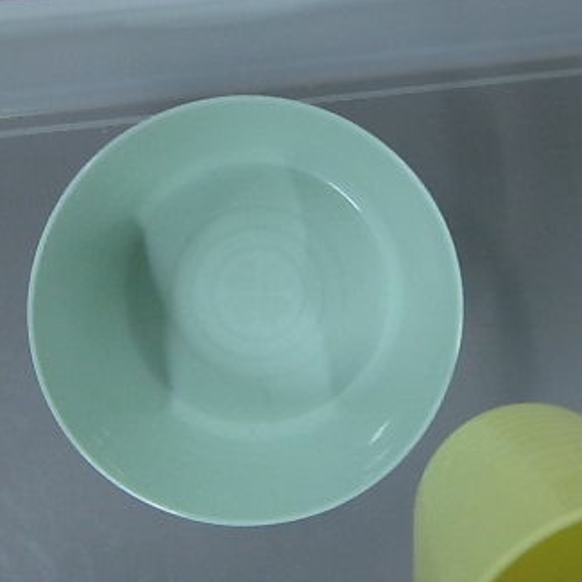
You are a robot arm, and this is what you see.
Input: Judging by the image, which way, down or up, should the sage-green bowl @ [246, 289] go to reach the pale-yellow cup?
Output: down
Input: To put the sage-green bowl @ [246, 289] where the pale-yellow cup is, should it go right or left in the photo?
Output: right
Input: Is the sage-green bowl @ [246, 289] too wide to fit between gripper fingers opened all the way to 3 inches?
Output: yes
Input: The sage-green bowl @ [246, 289] is the goal; which way does the pale-yellow cup move relative to the camera: farther or closer?
Output: farther
